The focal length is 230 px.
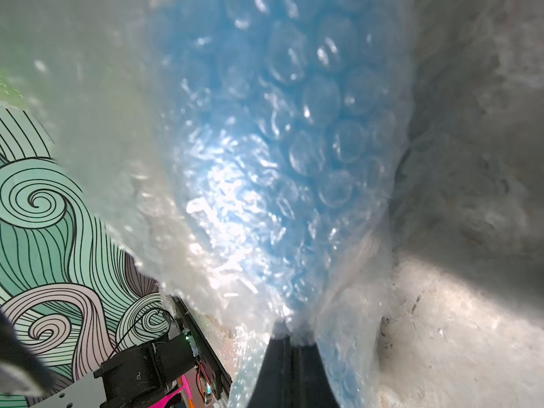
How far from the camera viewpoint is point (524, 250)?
0.071 metres

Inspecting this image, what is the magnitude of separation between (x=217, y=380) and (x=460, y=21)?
47.2 centimetres

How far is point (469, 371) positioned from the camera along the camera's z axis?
3.59 inches

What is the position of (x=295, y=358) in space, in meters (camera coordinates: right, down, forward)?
(0.008, 0.046, 0.072)

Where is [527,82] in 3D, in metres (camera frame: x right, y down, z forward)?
(0.077, -0.034, 0.062)

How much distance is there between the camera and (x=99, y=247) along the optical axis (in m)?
0.613

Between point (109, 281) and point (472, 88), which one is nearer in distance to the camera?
point (472, 88)

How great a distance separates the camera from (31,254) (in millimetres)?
545

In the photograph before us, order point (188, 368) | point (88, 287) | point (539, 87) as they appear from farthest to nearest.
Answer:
point (88, 287)
point (188, 368)
point (539, 87)

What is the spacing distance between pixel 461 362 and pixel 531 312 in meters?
0.036

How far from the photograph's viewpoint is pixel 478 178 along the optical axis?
0.076 meters

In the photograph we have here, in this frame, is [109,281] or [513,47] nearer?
[513,47]

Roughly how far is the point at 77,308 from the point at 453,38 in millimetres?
826

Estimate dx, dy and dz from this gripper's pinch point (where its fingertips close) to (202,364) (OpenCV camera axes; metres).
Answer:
(-0.132, 0.221, 0.332)

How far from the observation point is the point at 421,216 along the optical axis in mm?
93

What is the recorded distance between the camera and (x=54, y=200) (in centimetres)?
54.6

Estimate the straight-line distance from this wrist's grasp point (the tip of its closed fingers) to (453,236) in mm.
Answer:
75

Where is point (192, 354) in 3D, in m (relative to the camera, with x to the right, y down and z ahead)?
(-0.144, 0.258, 0.438)

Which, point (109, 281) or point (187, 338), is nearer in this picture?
point (187, 338)

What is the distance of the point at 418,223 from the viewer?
0.313 feet

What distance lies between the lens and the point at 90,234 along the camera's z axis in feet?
1.962

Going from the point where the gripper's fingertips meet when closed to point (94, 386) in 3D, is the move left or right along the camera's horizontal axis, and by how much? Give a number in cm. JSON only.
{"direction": "left", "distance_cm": 27.1}

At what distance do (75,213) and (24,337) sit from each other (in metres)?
0.283

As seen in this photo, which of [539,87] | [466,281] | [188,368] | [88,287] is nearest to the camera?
[539,87]

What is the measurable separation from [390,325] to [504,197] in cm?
7.8

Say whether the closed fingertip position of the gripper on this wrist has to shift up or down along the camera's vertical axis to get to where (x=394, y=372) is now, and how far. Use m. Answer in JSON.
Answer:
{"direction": "down", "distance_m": 0.036}
